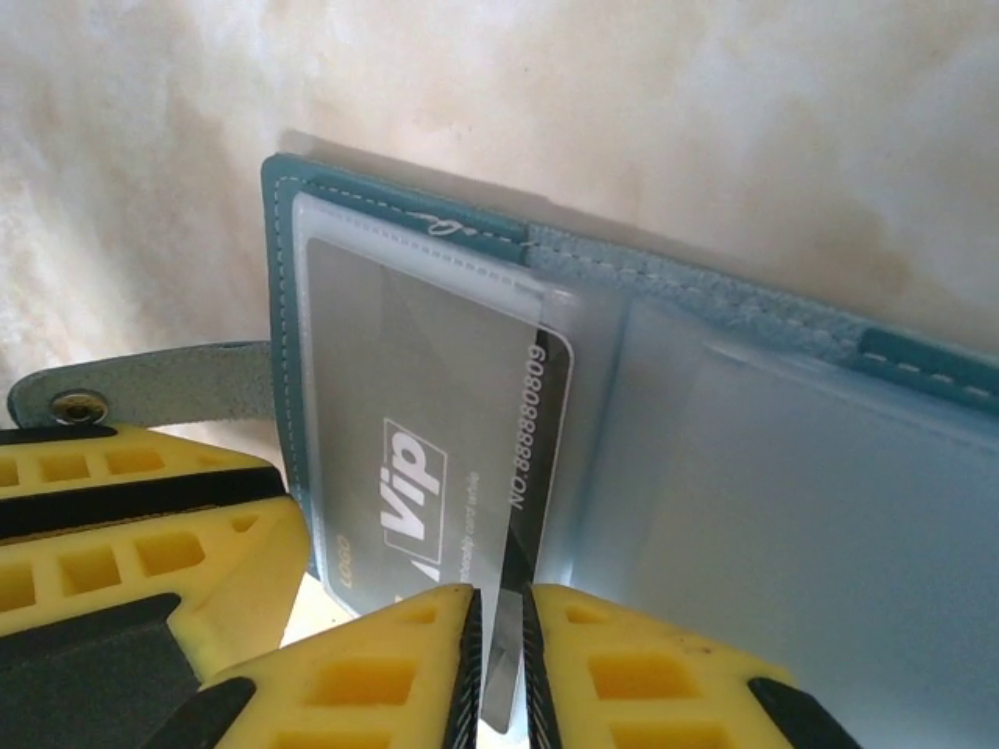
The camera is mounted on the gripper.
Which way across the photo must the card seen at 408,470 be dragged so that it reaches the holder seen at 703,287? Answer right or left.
right
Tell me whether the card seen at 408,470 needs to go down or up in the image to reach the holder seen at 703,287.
up
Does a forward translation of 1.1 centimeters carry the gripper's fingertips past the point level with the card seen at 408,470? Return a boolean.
false
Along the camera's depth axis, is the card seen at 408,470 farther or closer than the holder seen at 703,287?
farther
